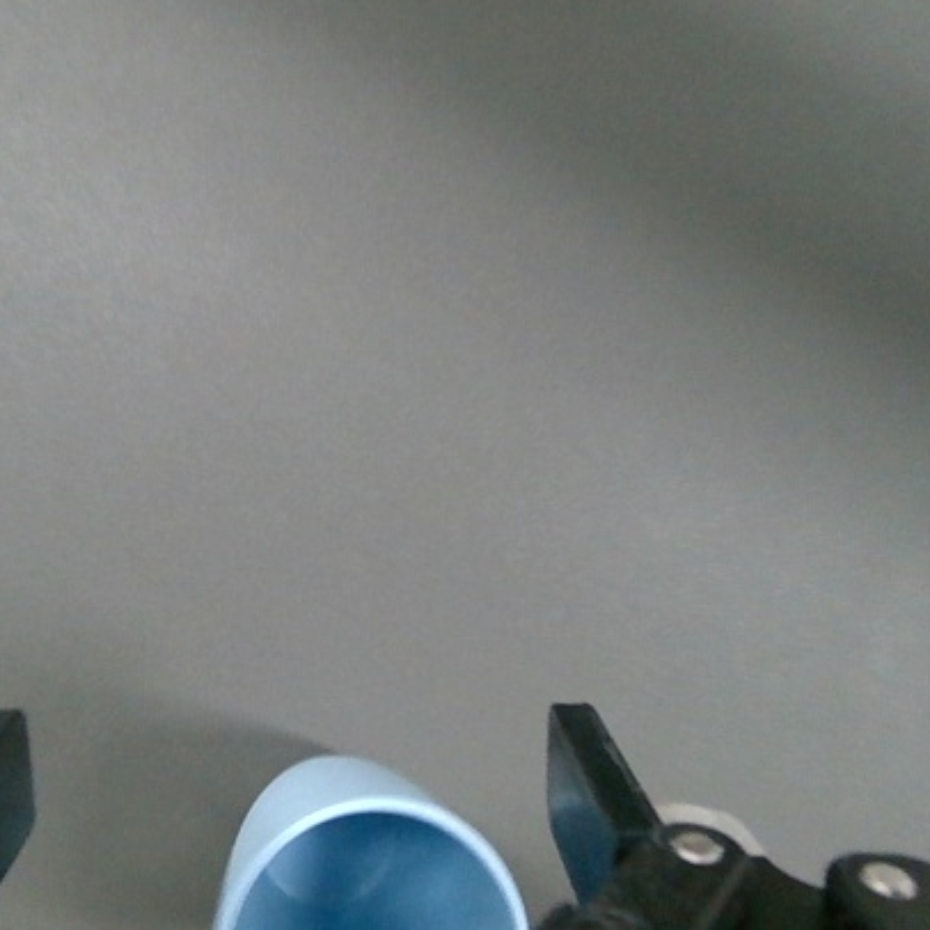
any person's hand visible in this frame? No, no hand visible.
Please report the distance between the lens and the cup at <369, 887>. 30.8 centimeters
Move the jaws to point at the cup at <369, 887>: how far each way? 1.8 centimeters right, then 11.0 centimeters down
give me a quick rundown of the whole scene A light blue cup sits at the bottom edge, partly cut off, with its open top showing. Black gripper fingers are on either side of it, and a bit of something white shows behind the right one. The rest is a plain grey surface with soft shadows.
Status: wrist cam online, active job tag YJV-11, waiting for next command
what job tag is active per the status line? The active job tag is YJV-11.
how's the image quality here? Slightly soft and grainy, with dim lighting.
